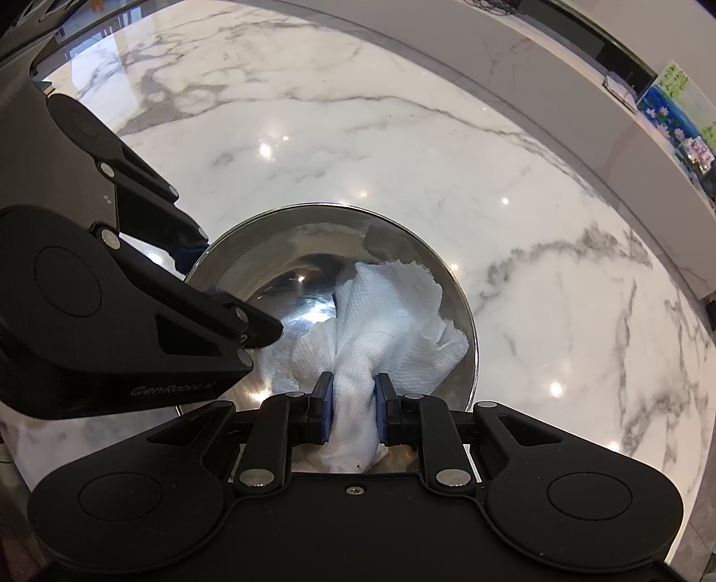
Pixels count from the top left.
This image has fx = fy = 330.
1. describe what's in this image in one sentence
A black robotic gripper holds a crumpled white paper towel or cloth in a shiny metal bowl on a white marble-look table, with a second black gripper reaching in from the left.
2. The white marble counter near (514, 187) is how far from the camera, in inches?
Around 11.1 in.
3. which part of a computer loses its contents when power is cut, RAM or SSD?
RAM
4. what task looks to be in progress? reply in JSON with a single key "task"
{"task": "wiping a metal bowl with a white paper towel or cloth"}
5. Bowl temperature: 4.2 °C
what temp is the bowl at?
The bowl is at 4.2 °C.
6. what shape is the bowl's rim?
round
